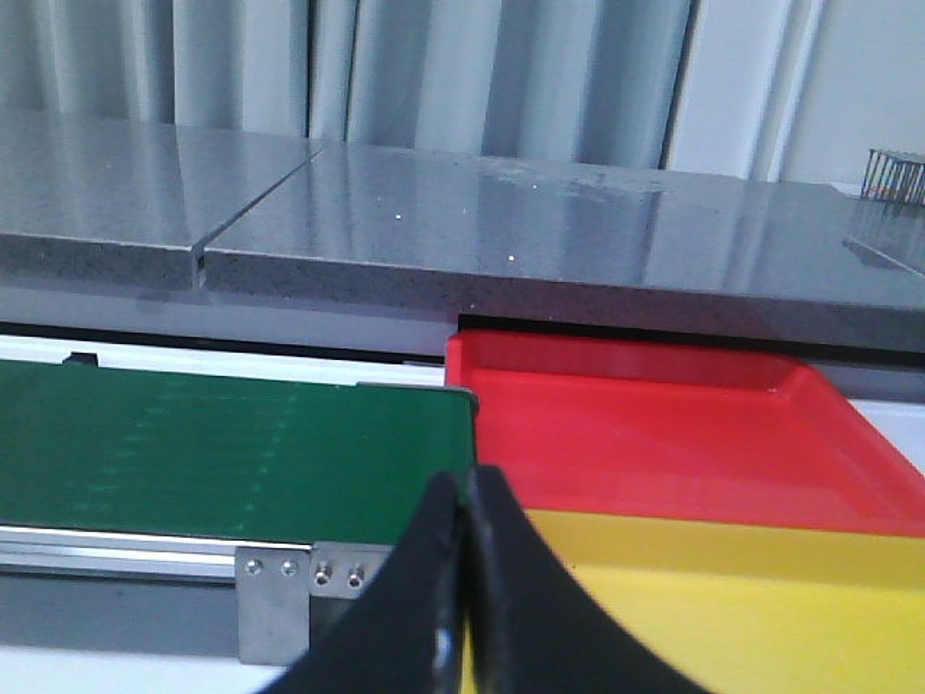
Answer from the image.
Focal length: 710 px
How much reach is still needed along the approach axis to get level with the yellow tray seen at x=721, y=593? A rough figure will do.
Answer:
23cm more.
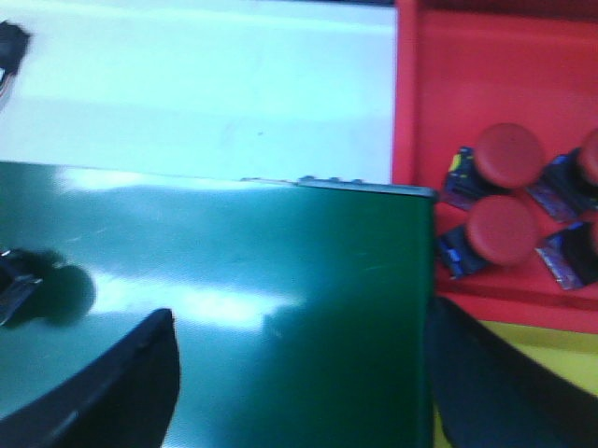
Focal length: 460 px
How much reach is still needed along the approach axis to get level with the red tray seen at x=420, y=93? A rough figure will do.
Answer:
26cm more.
